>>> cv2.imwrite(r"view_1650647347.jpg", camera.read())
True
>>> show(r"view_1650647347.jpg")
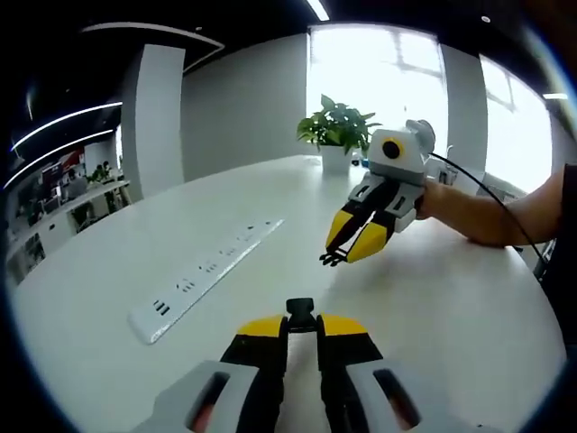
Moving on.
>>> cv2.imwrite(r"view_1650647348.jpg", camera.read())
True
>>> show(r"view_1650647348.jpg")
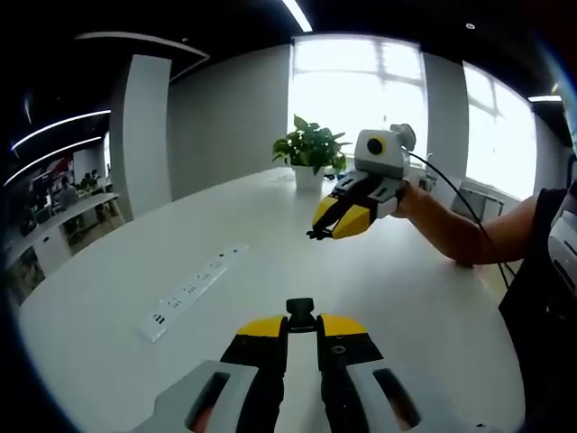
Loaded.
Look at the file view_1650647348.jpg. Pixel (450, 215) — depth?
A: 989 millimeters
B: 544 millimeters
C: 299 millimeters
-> C
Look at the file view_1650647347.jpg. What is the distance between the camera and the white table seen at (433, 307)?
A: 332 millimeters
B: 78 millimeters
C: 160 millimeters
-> C
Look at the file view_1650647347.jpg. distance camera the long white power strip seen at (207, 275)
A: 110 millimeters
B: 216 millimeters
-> B
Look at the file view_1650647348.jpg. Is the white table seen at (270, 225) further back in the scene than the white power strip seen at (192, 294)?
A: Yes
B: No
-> A
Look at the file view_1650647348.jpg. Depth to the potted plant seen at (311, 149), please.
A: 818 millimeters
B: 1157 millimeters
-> A
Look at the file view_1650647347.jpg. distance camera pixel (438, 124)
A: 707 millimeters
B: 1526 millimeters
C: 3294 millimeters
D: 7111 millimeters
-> B
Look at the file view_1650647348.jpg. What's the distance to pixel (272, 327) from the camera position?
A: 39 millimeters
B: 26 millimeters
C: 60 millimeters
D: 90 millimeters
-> D
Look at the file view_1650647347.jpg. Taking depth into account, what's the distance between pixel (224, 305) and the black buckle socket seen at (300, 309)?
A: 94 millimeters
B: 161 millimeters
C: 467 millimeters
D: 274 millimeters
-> A
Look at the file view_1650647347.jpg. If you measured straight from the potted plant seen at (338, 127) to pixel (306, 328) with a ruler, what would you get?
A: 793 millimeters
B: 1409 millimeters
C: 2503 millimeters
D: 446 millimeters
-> A
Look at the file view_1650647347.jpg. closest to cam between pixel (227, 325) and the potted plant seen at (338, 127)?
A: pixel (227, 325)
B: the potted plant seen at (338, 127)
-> A
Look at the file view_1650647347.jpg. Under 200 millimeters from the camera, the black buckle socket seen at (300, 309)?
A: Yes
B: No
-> A
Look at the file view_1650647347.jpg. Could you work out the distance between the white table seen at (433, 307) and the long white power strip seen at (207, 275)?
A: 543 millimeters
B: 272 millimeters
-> B
